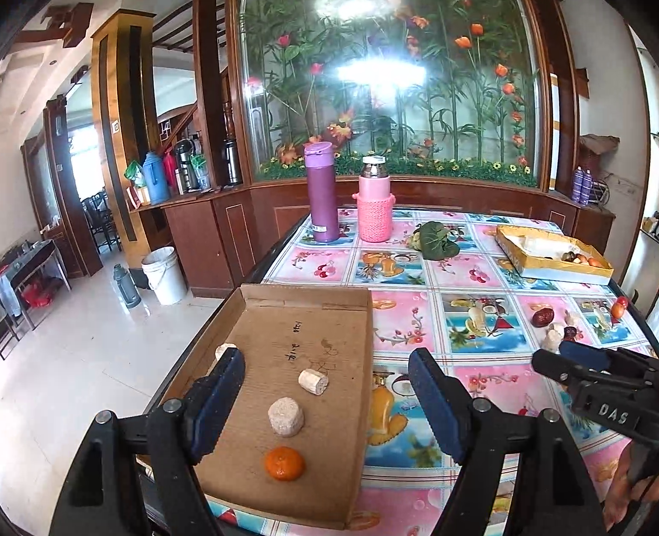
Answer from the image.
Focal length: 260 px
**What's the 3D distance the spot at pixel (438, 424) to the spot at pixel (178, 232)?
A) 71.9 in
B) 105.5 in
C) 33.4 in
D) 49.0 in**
A) 71.9 in

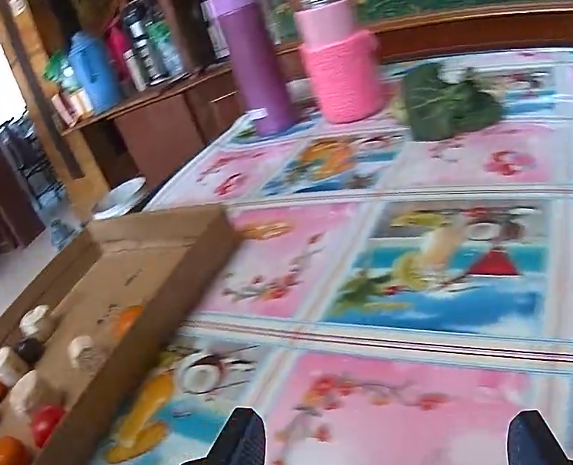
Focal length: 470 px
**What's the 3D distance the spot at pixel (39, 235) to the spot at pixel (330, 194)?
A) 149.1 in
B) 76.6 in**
A) 149.1 in

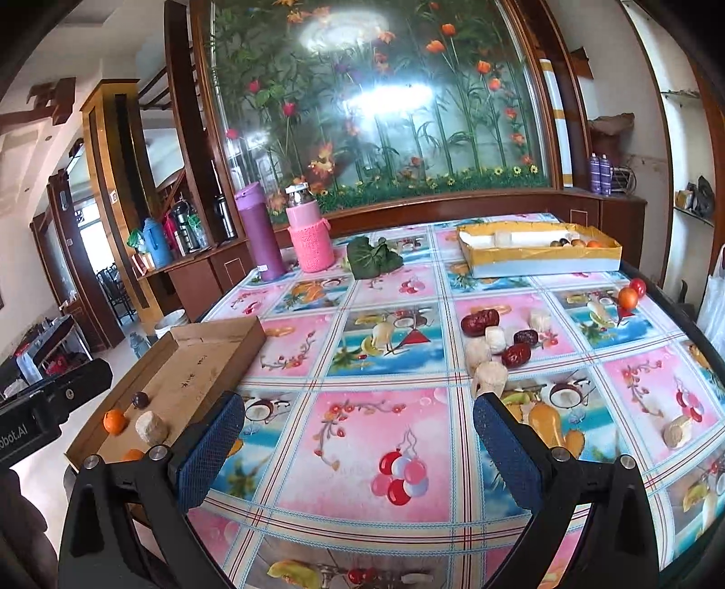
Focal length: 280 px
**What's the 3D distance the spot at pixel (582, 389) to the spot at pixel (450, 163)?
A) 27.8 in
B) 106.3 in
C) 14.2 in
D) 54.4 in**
D) 54.4 in

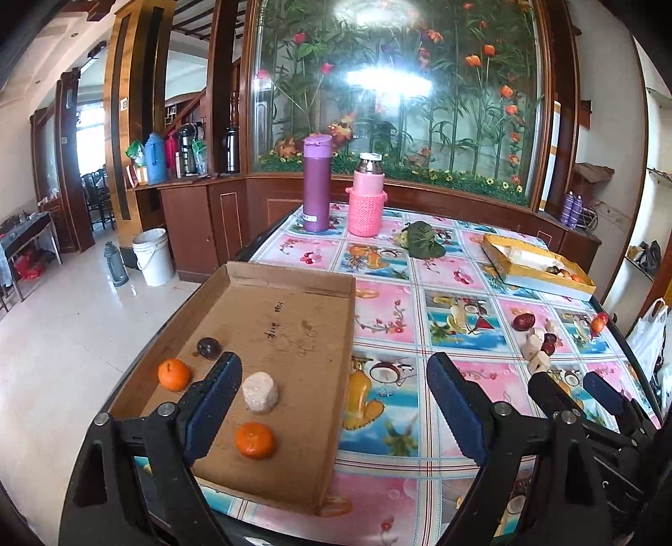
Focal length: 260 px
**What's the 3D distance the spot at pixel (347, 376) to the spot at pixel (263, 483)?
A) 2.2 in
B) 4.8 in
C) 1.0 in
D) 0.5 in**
B) 4.8 in

